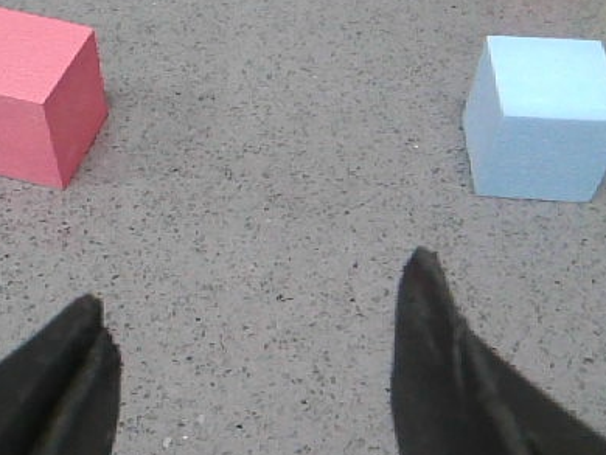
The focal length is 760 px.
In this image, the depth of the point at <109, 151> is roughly 409 mm.
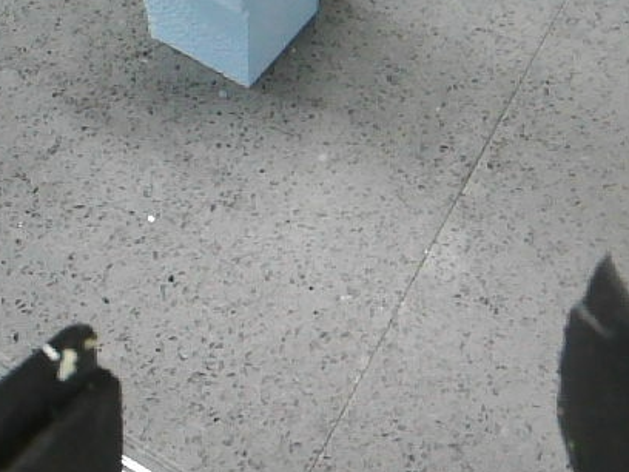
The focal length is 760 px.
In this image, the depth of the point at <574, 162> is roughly 347 mm.
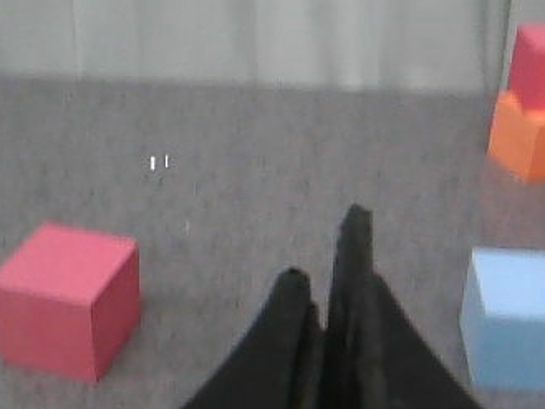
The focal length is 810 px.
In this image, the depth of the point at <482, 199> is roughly 659 mm.
